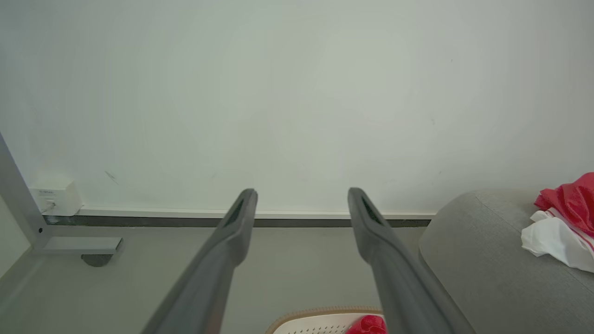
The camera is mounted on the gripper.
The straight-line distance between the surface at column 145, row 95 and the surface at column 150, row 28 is 14.1 centimetres.
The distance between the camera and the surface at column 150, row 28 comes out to 44.1 centimetres.
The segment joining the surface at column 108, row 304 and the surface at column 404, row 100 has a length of 89.2 centimetres.
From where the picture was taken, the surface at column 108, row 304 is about 48.8 centimetres away.
